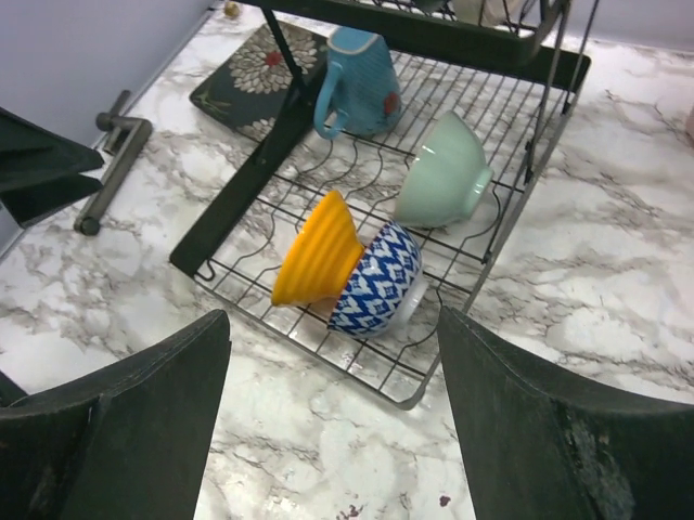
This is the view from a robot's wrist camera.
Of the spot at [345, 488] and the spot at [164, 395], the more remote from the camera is the spot at [345, 488].
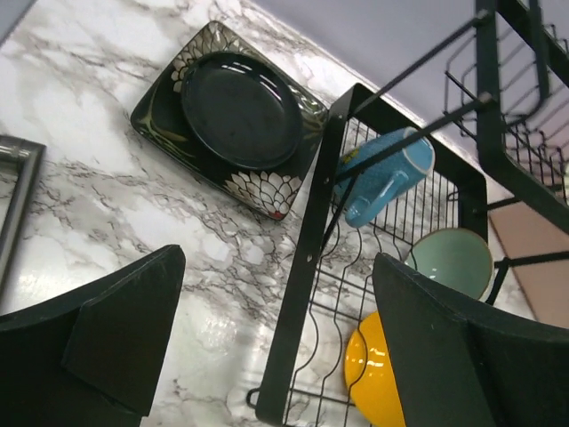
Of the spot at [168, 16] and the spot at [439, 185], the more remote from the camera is the spot at [439, 185].
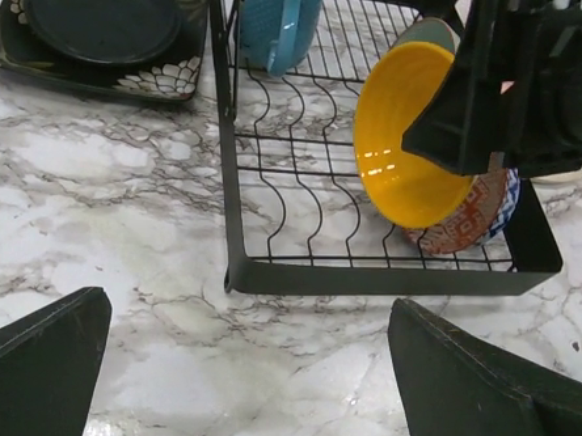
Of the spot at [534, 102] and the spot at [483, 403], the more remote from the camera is the spot at [534, 102].
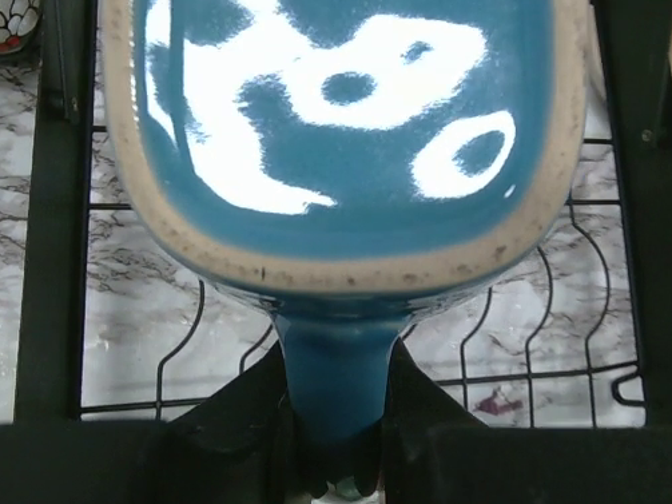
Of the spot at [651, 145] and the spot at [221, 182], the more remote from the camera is the spot at [651, 145].
